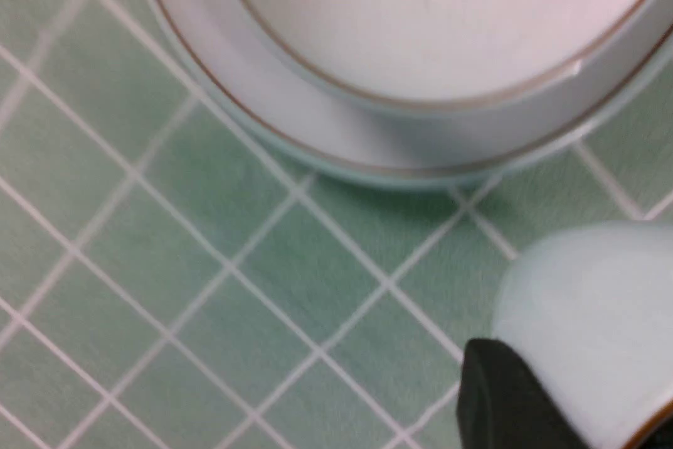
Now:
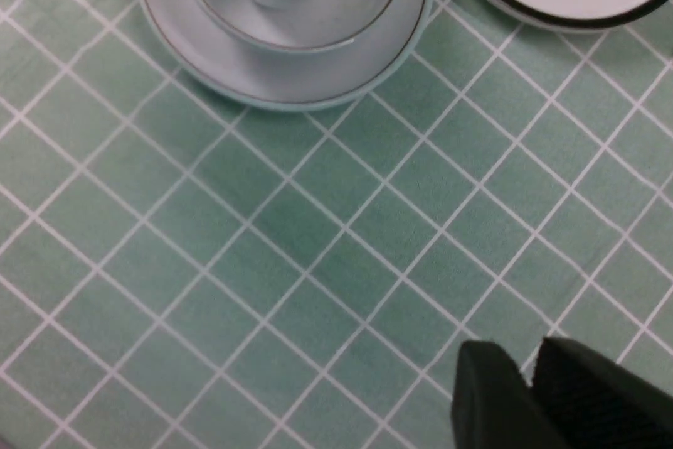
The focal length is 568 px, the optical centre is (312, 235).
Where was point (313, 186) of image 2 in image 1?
[435, 299]
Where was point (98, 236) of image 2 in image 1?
[105, 349]
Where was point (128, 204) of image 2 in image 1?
[145, 308]
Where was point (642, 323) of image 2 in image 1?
out of view
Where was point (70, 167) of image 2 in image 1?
[58, 247]
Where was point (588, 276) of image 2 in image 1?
out of view
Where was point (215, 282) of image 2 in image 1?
[270, 427]
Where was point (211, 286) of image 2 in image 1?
[264, 431]
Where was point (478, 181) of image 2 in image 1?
out of view
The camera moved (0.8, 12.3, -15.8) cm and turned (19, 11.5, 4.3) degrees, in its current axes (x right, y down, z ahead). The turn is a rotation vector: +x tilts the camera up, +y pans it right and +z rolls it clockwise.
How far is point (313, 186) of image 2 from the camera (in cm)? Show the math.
Same point in image 1: (435, 299)
Lens distortion: small
Without the rotation = (435, 299) rotated by (-19, -11.5, -4.3) degrees = (336, 495)
Shift in y = 495 - 186 = 309 px
Pixels from centre = 495 - 235 = 260 px
Depth = (focal length * move down - pixels from centre * move ahead) / shift = (568 * 12.3 - 260 * (-15.8)) / 309 = (6986.4 - (-4108)) / 309 = 11094.4 / 309 = 35.9 cm
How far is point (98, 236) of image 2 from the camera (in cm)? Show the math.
Same point in image 1: (105, 349)
Lens distortion: small
Without the rotation = (105, 349) rotated by (-19, -11.5, -4.3) degrees = (-62, 621)
Shift in y = 621 - 236 = 385 px
Pixels from centre = 621 - 235 = 386 px
Depth = (focal length * move down - pixels from centre * move ahead) / shift = (568 * 12.3 - 386 * (-15.8)) / 385 = (6986.4 - (-6098.8)) / 385 = 13085.2 / 385 = 34.0 cm
